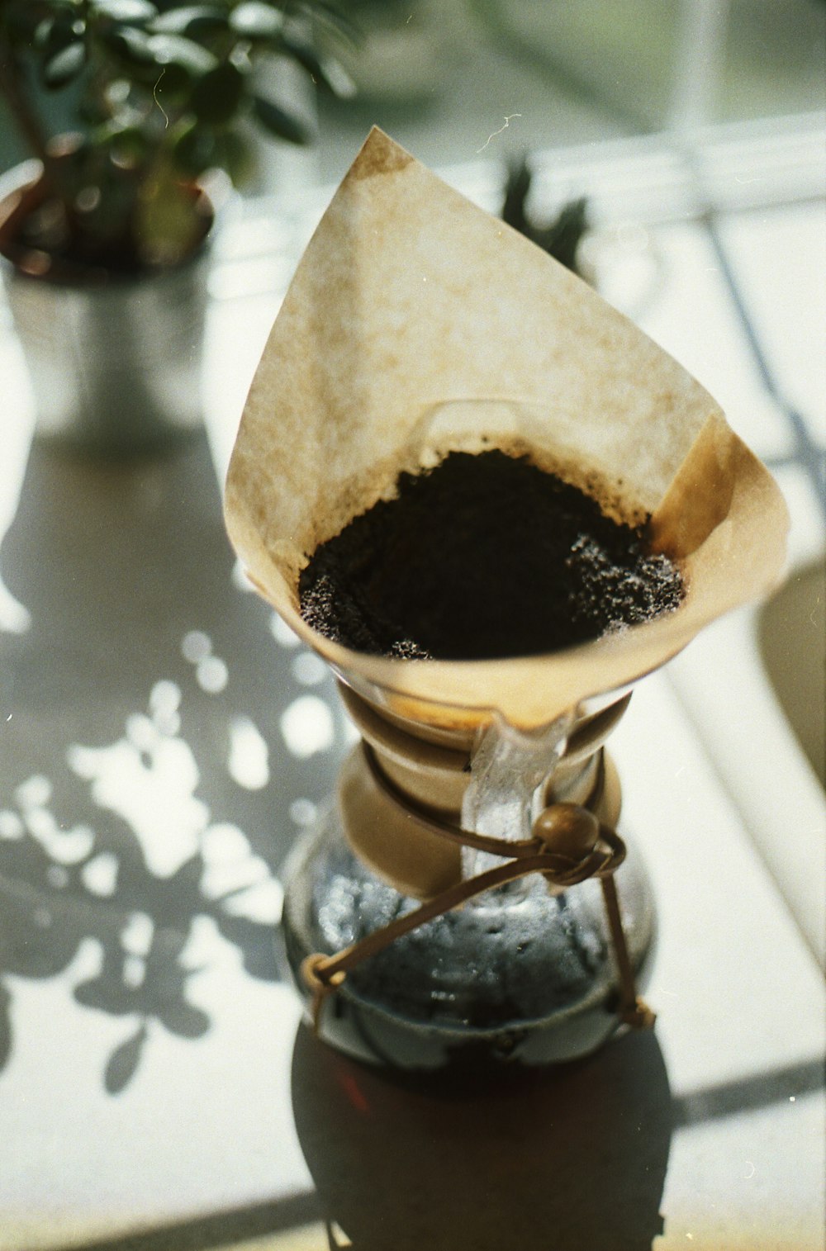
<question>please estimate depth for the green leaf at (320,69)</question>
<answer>The green leaf at (320,69) sits about 797 mm away.</answer>
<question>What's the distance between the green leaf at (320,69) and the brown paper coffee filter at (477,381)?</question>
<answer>Estimated: 272 mm.</answer>
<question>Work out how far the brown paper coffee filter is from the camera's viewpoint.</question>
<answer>Estimated at 586 mm.</answer>
